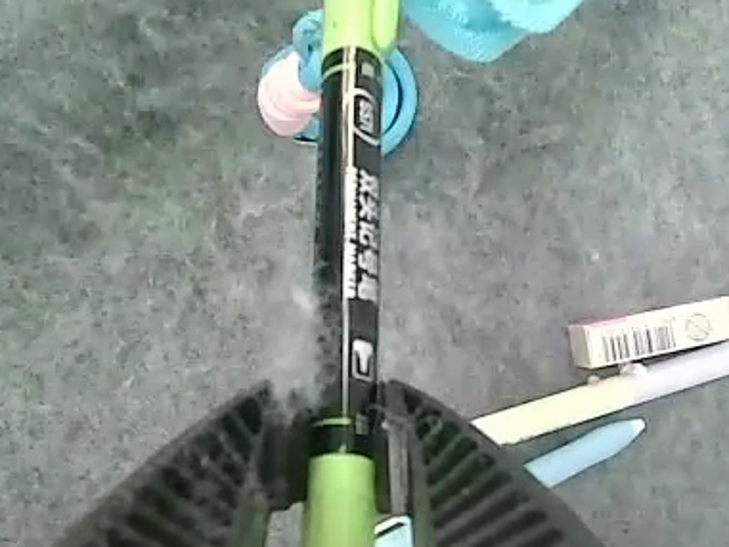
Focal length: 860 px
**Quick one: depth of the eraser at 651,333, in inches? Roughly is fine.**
12 in

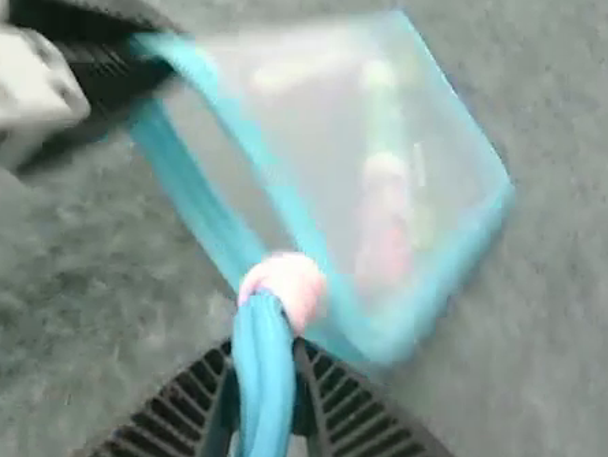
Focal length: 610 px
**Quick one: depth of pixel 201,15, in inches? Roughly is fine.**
13 in

